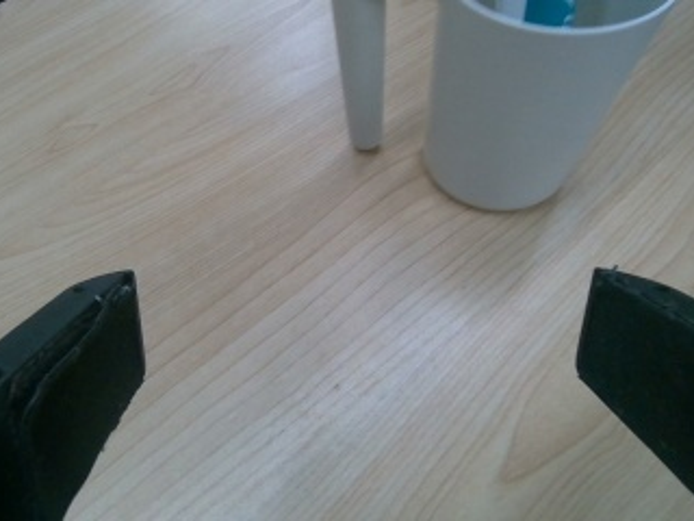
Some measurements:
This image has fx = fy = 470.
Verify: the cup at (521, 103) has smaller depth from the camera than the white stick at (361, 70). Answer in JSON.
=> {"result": true}
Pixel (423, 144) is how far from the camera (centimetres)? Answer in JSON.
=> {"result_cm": 23.6}
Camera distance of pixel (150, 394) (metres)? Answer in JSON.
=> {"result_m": 0.193}
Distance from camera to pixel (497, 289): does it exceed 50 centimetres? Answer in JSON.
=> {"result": false}
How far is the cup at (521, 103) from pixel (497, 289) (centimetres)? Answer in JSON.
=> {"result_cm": 8.1}
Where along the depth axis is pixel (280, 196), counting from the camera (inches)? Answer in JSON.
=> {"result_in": 9.5}
